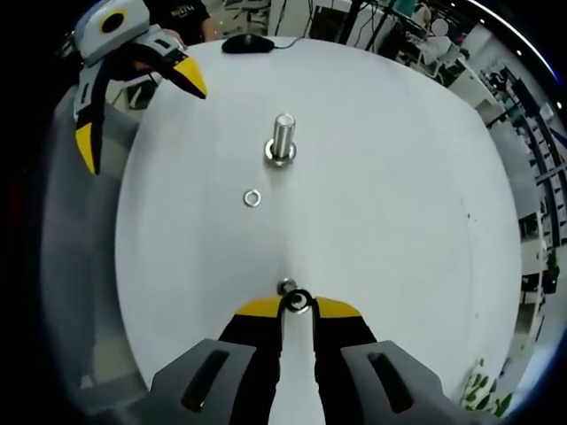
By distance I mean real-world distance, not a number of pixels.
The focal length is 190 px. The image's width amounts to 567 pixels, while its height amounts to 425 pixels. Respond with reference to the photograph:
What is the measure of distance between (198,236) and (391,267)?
0.749 ft

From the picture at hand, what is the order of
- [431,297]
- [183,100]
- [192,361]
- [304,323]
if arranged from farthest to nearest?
[183,100], [431,297], [304,323], [192,361]

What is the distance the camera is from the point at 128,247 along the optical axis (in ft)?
0.552

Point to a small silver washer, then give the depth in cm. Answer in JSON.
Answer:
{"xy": [299, 300], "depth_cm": 12.9}

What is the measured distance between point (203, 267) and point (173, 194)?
9.4 centimetres

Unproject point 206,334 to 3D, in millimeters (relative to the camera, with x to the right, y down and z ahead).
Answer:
(-90, 127, 161)

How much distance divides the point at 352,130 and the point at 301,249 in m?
0.184

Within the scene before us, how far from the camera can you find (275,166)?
0.213m

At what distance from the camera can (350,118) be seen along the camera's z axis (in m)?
0.249

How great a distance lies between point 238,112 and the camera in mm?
227

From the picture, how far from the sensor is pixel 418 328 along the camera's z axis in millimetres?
188

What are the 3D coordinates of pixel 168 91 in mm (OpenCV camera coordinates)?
(-216, -224, 228)

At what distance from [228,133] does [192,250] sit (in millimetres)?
150

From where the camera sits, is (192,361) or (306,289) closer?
(192,361)

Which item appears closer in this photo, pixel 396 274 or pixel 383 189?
pixel 396 274

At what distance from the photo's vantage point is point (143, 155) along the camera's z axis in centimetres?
19.7

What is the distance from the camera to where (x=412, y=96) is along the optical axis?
30.4 centimetres

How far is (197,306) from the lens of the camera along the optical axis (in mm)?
167
